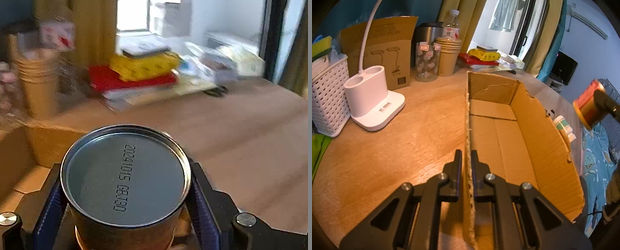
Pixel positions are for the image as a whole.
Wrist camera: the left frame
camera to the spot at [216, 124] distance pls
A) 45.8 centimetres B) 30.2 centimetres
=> A
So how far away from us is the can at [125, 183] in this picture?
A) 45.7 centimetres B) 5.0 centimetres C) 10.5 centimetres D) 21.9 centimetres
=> C
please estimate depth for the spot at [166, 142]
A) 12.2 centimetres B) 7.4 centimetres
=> A
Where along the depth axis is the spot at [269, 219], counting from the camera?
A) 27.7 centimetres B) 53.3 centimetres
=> A
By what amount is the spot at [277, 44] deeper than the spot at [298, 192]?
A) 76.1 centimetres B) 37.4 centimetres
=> A
